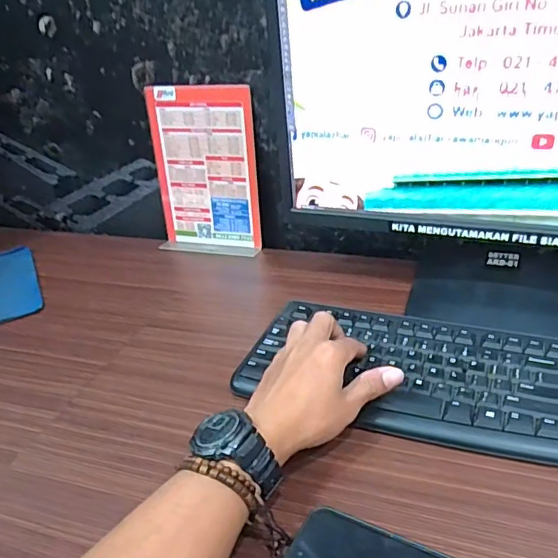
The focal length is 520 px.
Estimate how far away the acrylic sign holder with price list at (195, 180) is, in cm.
71.1
